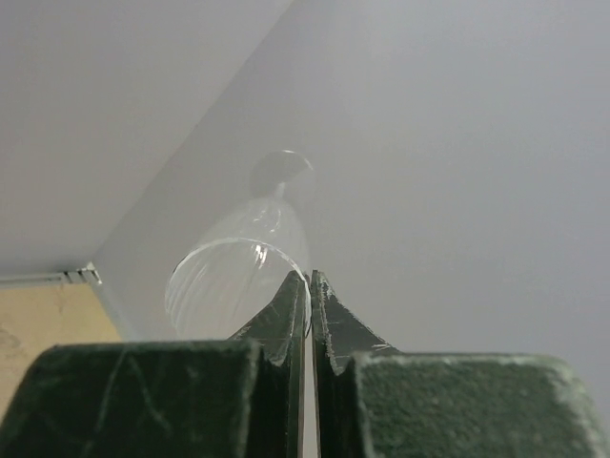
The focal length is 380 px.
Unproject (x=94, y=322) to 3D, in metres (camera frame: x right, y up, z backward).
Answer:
(-0.415, -0.166, -0.708)

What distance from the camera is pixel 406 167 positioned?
1.831ft

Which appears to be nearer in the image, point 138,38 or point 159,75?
point 138,38

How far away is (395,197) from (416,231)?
0.200 ft

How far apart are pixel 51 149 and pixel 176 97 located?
0.696 feet

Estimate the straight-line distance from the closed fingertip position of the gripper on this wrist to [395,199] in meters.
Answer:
0.438

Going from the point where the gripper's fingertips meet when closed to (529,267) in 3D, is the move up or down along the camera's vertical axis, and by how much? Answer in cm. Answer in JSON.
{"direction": "down", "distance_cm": 2.5}

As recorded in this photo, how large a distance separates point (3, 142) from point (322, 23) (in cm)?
51.4

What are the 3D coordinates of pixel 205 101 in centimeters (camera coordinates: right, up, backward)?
(-20.0, 24.8, -69.7)

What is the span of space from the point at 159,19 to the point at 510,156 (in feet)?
1.725

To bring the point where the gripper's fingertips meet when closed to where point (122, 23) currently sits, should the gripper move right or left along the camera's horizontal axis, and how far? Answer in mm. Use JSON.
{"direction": "left", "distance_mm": 256}

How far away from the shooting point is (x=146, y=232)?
0.761m

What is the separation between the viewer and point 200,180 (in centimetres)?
71.3

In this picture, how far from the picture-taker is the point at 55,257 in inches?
29.22

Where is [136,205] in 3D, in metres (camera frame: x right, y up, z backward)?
(-0.366, 0.061, -0.776)

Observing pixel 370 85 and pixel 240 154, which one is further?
pixel 240 154

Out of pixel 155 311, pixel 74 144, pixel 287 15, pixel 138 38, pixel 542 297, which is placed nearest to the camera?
pixel 542 297

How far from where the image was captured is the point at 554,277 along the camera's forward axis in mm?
476

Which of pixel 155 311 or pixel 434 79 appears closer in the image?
pixel 434 79

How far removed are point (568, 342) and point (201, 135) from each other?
0.675m

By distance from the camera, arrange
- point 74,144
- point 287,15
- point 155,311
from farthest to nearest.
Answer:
1. point 155,311
2. point 287,15
3. point 74,144

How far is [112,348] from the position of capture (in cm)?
3.4

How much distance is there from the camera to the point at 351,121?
0.597 m

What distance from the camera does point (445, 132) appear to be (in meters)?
0.537

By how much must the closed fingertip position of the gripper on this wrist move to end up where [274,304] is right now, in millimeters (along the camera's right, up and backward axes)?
(-9, -2, 45)

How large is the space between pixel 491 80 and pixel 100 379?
596mm

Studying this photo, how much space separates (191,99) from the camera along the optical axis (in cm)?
67.2
